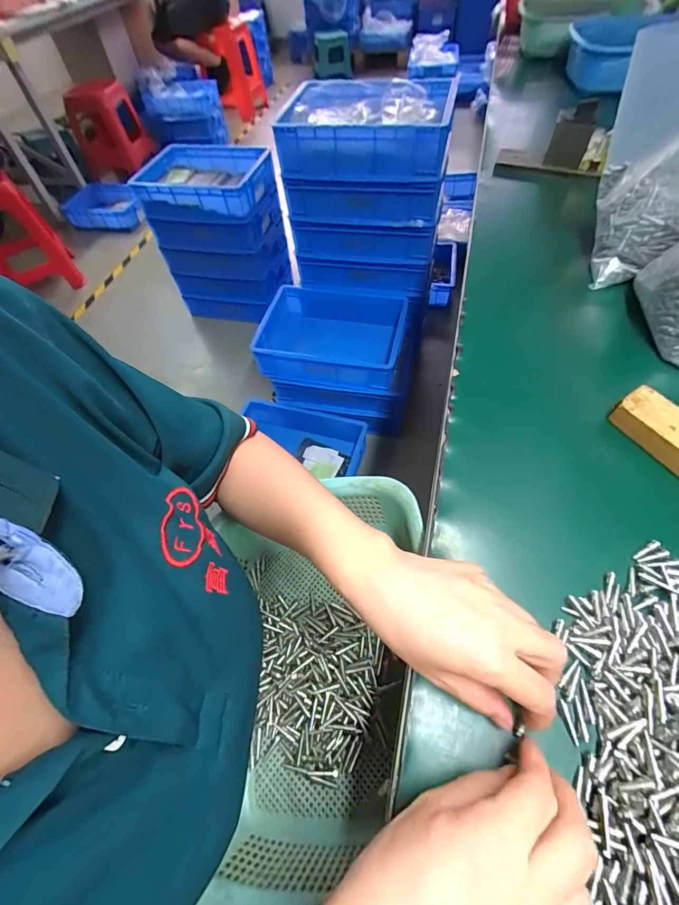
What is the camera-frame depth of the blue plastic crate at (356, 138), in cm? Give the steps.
Opposite edges: (273, 131), (451, 129)
Real size across the view ~ 44.5 cm
Size in pixels = sqrt((451 - 273)**2 + (131 - 129)**2) = 178 px
Focal length ~ 390 px
Distance = focal length * real size / size in pixels = 390 * 44.5 / 178 = 97.5 cm
